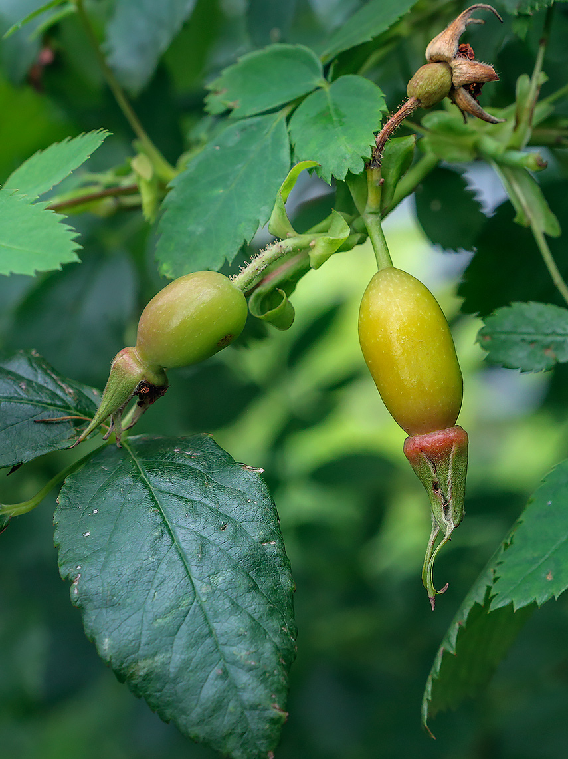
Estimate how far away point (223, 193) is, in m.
0.280
